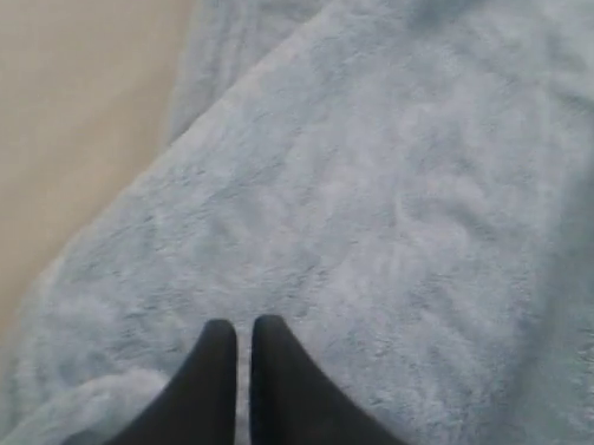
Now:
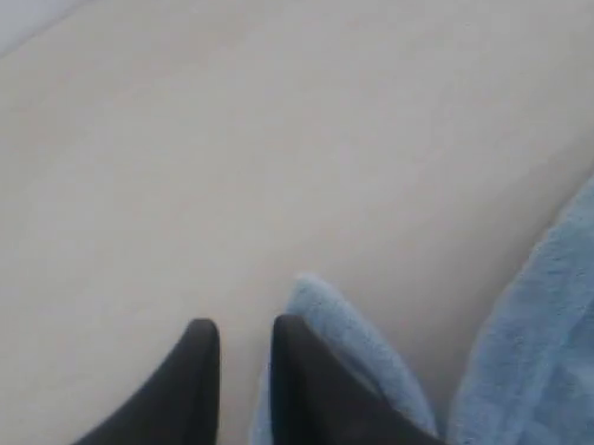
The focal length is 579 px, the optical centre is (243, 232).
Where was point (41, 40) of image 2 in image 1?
out of view
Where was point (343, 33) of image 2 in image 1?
out of view
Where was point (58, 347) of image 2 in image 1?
out of view
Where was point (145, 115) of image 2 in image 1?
out of view
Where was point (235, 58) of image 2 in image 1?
out of view
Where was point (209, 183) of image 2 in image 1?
out of view
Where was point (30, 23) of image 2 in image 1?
out of view
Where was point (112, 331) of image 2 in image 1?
out of view
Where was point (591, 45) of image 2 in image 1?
out of view
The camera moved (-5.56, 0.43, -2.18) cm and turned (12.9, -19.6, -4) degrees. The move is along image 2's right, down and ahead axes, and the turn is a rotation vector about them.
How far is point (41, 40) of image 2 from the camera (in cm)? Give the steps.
Same point in image 1: out of view, so can't triangulate
Depth by eye ≈ 42.8 cm
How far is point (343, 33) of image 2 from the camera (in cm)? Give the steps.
Same point in image 1: out of view, so can't triangulate
Depth by eye ≈ 35.5 cm
